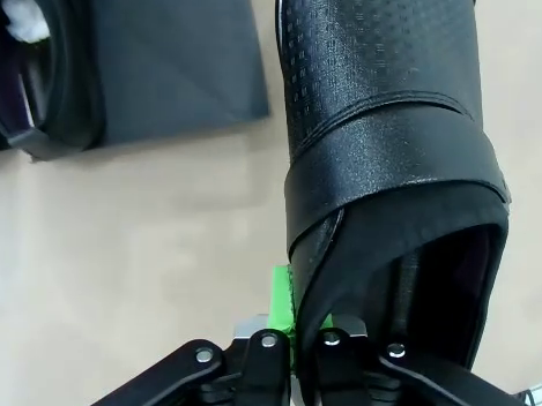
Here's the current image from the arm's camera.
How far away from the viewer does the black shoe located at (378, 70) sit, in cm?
About 11.8 cm.

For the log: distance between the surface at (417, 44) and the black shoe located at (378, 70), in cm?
About 1.9 cm.

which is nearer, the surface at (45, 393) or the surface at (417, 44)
The surface at (417, 44).

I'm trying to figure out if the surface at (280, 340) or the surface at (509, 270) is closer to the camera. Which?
The surface at (280, 340).

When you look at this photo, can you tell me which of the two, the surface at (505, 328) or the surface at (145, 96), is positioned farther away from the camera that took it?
The surface at (505, 328).

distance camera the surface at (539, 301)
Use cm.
About 37.4 cm.

